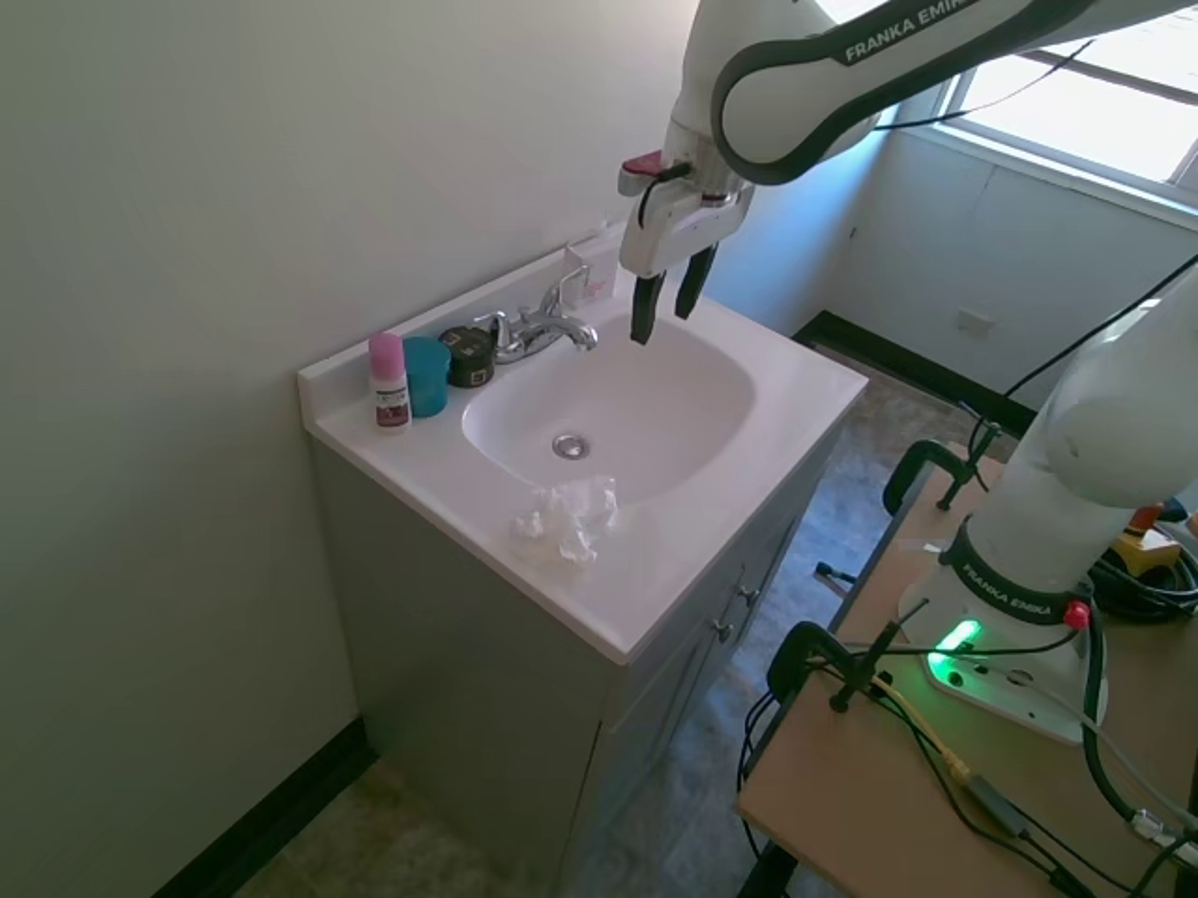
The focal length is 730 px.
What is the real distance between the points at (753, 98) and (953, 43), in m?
0.131
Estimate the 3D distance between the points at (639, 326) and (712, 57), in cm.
26.4
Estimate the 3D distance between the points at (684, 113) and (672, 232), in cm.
10.3
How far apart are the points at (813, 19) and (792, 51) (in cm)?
10.5
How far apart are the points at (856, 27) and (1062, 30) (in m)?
0.125
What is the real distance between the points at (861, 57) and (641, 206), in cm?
21.7
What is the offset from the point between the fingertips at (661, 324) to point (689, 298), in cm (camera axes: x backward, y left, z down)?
-1.0, -3.3, -3.1
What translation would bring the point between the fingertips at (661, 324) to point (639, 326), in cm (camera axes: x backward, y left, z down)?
4.4, 2.8, 0.9
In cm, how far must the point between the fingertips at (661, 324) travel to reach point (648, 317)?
6.4
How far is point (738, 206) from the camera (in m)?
0.782
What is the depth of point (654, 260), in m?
0.685
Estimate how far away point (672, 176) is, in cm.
66.1
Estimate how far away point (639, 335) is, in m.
0.789
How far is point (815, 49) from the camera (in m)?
0.508
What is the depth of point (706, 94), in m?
0.635
